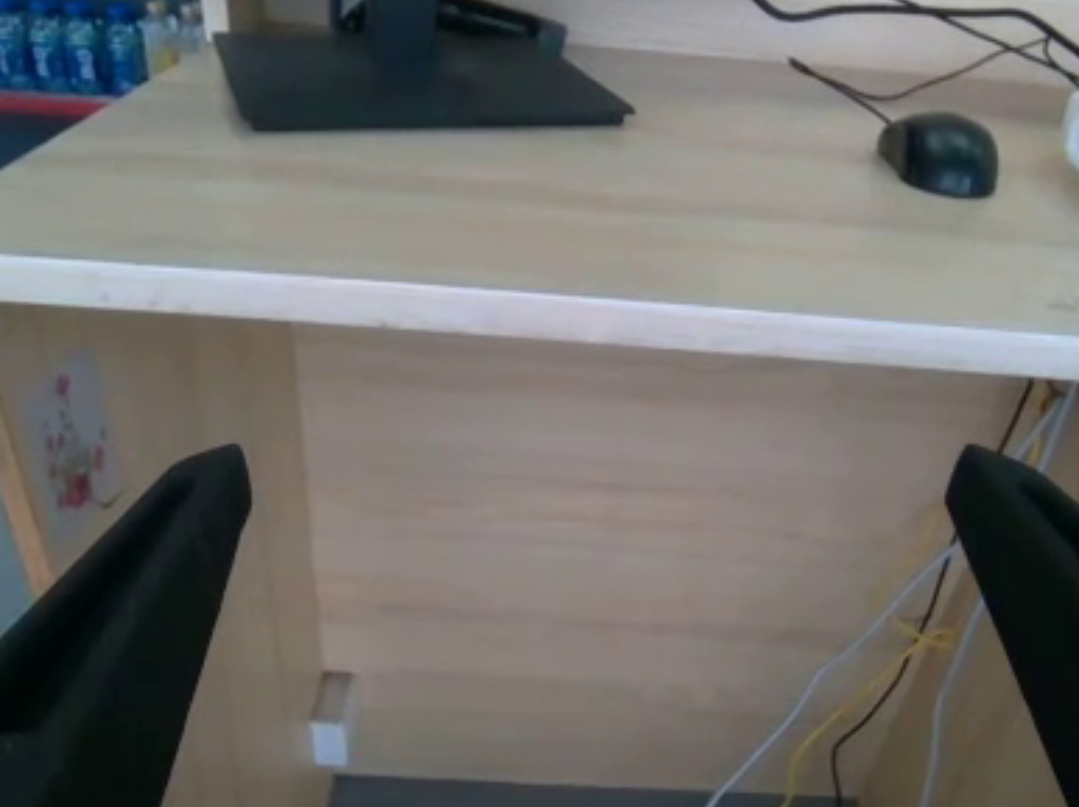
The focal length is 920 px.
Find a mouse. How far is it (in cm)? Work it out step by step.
Position in the image: (940, 149)
Endpoints: (881, 154), (996, 154)
Size in pixels = 996 - 881 = 115 px
Actual size ≈ 6.1 cm
Distance from the camera = focal length × actual size / size in pixels = 920 × 6.1 / 115 = 48.8 cm
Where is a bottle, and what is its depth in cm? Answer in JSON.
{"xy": [9, 79], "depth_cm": 162.4}
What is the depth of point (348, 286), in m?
0.34
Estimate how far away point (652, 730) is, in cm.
121.0
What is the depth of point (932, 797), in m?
1.09
